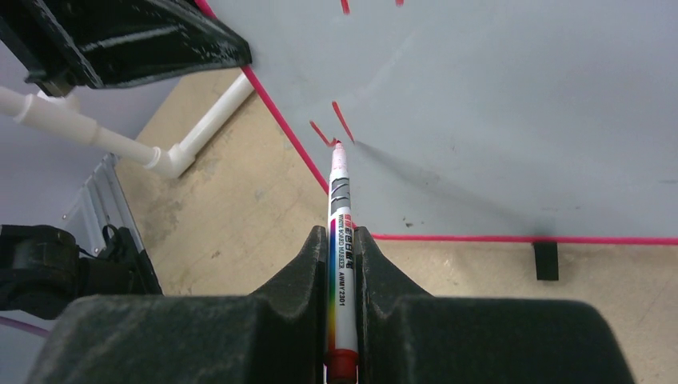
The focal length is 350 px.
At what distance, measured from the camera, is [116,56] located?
0.598 ft

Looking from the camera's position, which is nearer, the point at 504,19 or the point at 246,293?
the point at 504,19

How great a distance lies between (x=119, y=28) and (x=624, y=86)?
0.768 ft

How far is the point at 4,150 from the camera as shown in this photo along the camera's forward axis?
547 mm

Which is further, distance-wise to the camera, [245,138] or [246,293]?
[245,138]

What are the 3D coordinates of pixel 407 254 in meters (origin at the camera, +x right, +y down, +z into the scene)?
(0.052, 0.048, 0.294)

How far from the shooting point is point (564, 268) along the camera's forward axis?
0.235m

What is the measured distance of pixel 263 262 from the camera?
370mm

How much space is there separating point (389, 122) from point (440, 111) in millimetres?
30

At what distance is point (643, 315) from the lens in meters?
0.033

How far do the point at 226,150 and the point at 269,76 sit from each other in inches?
11.51

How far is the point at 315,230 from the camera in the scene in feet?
0.464

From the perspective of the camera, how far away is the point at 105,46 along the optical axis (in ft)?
0.571

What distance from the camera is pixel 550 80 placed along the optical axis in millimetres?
152

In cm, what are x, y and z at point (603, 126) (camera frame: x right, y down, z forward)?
(11.9, -3.3, 15.9)

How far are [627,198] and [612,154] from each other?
0.113 feet

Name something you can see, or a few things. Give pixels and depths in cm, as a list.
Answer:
- white marker [339, 180]: 16.1 cm
- board [496, 120]: 17.5 cm

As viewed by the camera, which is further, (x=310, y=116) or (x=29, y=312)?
(x=29, y=312)
